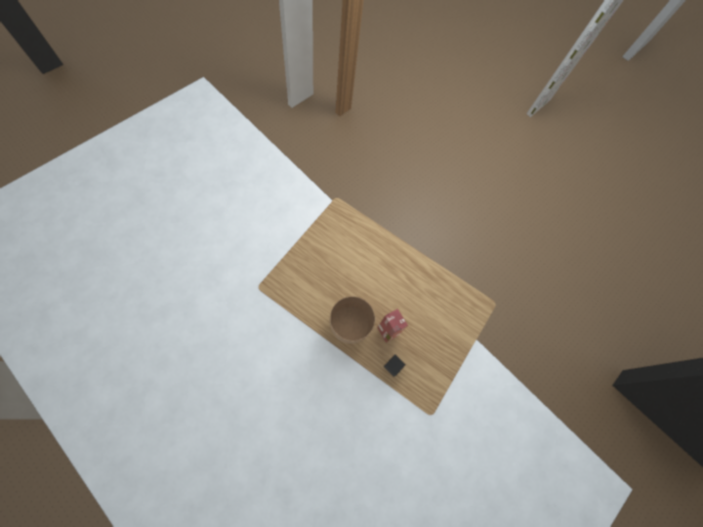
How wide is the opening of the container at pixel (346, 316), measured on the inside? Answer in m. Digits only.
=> 0.121
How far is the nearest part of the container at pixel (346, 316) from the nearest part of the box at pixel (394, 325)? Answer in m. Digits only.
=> 0.017
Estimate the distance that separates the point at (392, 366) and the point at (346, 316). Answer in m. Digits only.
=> 0.193
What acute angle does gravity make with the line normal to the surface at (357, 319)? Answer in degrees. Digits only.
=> 0
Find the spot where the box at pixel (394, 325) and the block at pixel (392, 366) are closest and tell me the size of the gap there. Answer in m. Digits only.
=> 0.042
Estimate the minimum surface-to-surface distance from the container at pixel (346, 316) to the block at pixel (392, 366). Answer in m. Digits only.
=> 0.087
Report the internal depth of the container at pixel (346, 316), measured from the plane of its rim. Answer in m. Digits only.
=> 0.077
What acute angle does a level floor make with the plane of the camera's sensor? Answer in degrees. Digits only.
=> 23
